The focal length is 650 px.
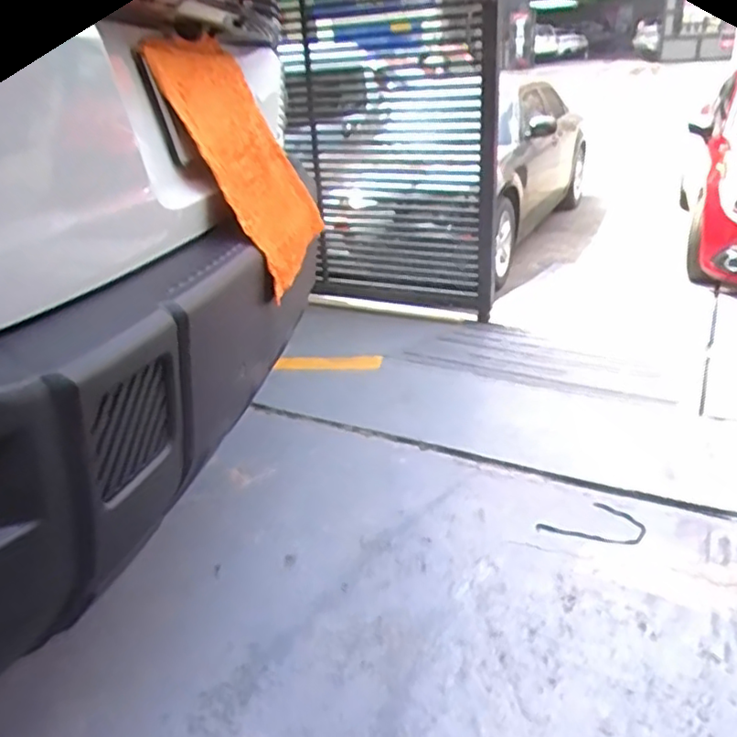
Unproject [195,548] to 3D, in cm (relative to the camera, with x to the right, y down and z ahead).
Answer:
(-41.1, 42.6, 155.4)

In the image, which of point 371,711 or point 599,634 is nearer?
point 371,711

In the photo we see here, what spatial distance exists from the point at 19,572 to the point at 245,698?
0.778 meters

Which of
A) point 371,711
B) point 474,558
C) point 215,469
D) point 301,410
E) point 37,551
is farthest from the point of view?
point 301,410

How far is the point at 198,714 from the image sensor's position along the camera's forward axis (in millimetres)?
1131

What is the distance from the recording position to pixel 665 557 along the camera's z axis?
1.582 m

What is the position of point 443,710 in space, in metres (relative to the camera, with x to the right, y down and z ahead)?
(0.129, 0.593, 1.136)

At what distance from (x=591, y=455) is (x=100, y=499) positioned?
191.2cm

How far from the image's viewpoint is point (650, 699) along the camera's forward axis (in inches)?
46.15

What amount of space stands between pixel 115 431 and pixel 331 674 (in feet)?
2.716

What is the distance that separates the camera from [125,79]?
657 mm

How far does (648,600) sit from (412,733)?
2.112 feet

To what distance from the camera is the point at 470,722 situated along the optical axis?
1108mm

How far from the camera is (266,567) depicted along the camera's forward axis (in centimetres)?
153.1

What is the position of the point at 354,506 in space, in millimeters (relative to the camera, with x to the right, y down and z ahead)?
(-39, 379, 1801)

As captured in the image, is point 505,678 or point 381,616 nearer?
point 505,678

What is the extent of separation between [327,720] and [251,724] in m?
0.130

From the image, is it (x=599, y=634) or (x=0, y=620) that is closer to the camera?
(x=0, y=620)

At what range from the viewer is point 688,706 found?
1155 millimetres

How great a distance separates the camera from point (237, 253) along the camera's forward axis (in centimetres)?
83.1

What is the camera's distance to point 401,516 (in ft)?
5.773

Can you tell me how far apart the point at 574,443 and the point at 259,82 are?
162.5cm

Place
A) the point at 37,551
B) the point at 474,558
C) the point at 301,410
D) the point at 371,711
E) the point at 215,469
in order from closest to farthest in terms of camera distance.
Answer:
the point at 37,551
the point at 371,711
the point at 474,558
the point at 215,469
the point at 301,410
